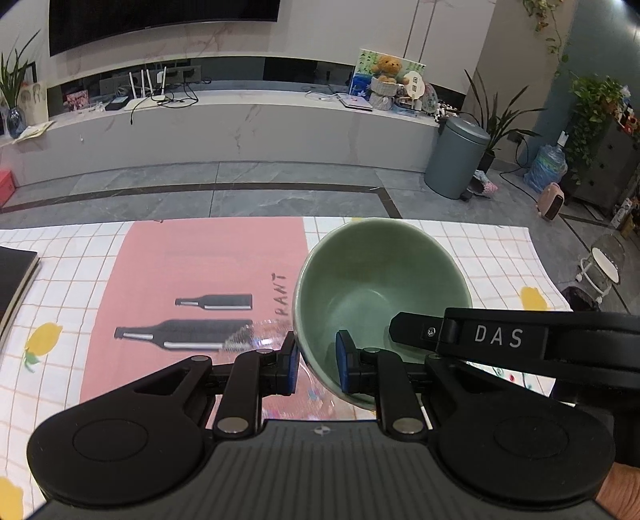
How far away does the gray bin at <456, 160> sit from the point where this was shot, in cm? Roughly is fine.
roughly 133cm
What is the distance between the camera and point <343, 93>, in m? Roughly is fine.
roughly 1.44m
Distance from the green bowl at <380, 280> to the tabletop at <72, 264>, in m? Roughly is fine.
roughly 0.47m
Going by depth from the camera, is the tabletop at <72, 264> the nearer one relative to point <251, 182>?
yes
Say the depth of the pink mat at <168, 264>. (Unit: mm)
roughly 393mm
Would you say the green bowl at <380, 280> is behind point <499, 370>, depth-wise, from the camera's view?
no
